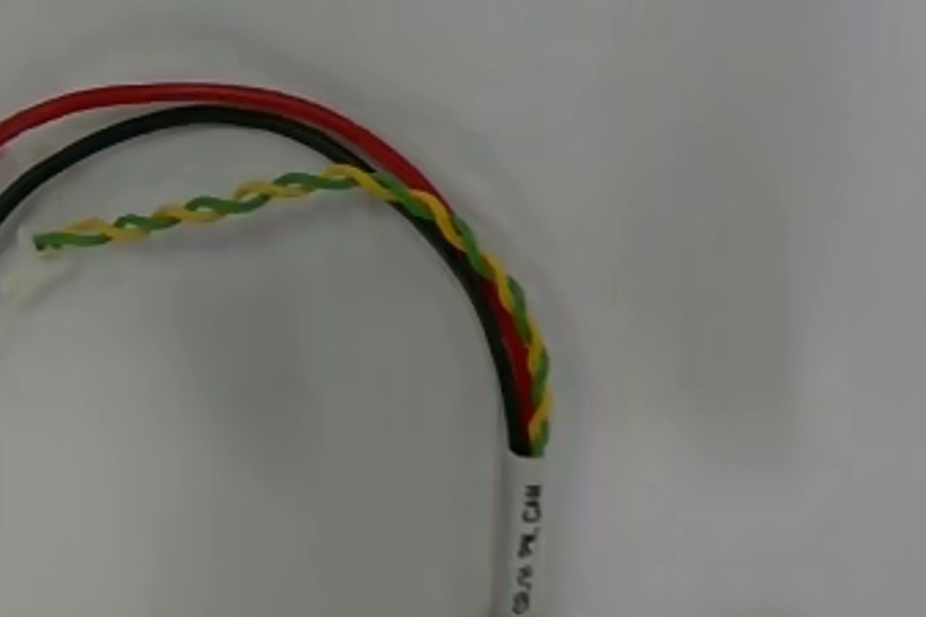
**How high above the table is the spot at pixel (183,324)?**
0.000 m

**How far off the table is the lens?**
0.116 m

